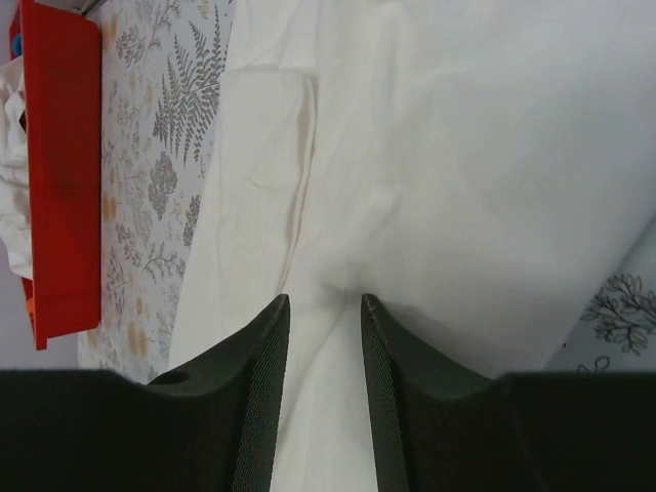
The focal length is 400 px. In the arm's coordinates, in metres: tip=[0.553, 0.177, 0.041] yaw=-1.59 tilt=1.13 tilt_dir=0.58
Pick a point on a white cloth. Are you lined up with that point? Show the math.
White cloth: pixel (479, 171)
Where the gripper would land, going straight down: (357, 298)
Error right in the image ≈ 0.051 m
Error up in the image ≈ 0.044 m
Image right, in the arm's axes = (cos(yaw), sin(yaw)) = (cos(-1.59), sin(-1.59)) = (-0.019, -1.000)
Image up, in the arm's axes = (-sin(yaw), cos(yaw)) = (1.000, -0.019)
Move = error right × image right + error up × image up = 0.051 × (-0.019, -1.000) + 0.044 × (1.000, -0.019) = (0.043, -0.052) m
Goal = tip + move = (0.553, 0.177) + (0.043, -0.052) = (0.596, 0.125) m
Distance to move = √(0.043² + (-0.052)²) = 0.067 m
Lined up (within 0.02 m)? 0.067 ≥ 0.02, so no
